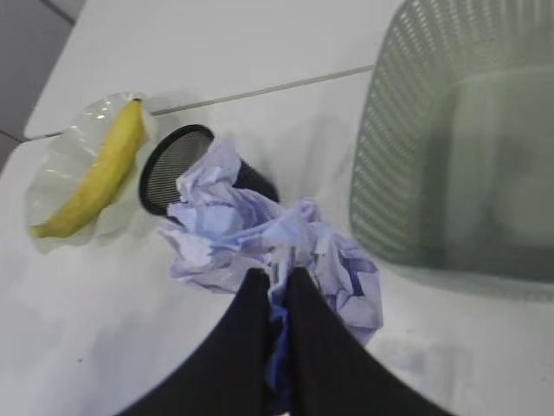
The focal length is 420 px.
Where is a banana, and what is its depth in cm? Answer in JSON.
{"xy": [99, 173], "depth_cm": 53.6}
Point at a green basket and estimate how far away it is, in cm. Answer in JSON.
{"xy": [450, 156], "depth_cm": 33.3}
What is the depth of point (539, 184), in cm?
29.2
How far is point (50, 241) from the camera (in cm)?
49.6
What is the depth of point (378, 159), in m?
0.297
